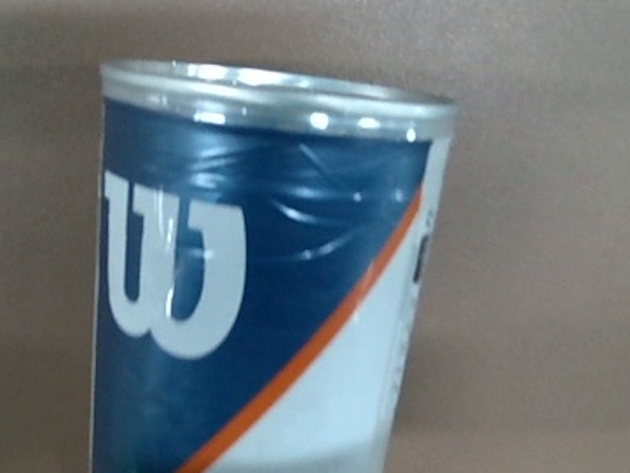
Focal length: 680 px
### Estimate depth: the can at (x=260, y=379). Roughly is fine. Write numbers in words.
five inches

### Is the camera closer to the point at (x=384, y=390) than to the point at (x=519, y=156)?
yes

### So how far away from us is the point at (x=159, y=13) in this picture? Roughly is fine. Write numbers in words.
seven inches

